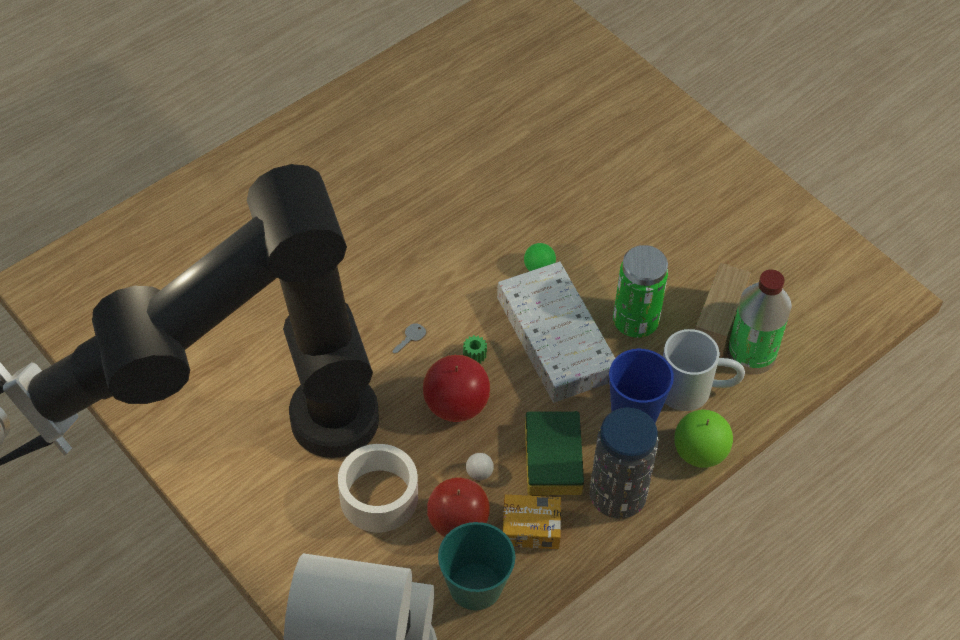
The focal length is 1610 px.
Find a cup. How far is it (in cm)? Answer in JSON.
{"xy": [476, 564], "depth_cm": 190.6}
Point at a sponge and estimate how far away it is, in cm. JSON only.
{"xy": [554, 453], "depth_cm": 196.5}
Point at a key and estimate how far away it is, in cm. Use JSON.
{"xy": [411, 336], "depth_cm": 209.6}
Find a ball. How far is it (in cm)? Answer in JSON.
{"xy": [479, 466], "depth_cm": 195.2}
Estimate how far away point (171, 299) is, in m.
1.649
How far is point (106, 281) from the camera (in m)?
2.142
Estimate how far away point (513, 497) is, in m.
1.929
